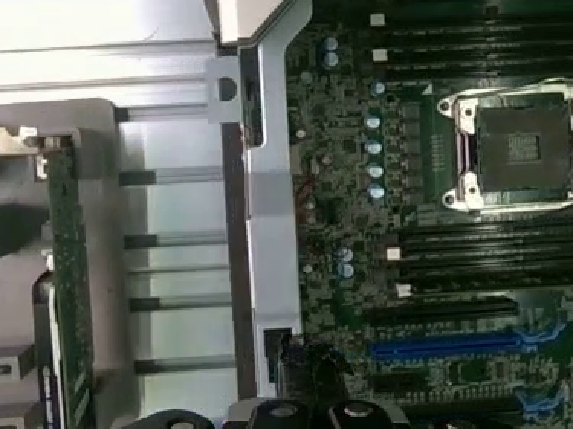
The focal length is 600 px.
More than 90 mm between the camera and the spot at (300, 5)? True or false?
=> true
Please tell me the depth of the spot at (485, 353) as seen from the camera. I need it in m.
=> 0.371 m
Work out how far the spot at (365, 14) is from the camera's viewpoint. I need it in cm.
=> 34.6 cm
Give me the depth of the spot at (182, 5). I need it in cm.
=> 36.5 cm
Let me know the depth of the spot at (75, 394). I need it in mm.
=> 314 mm
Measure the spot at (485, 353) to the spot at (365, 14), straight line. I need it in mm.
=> 216 mm
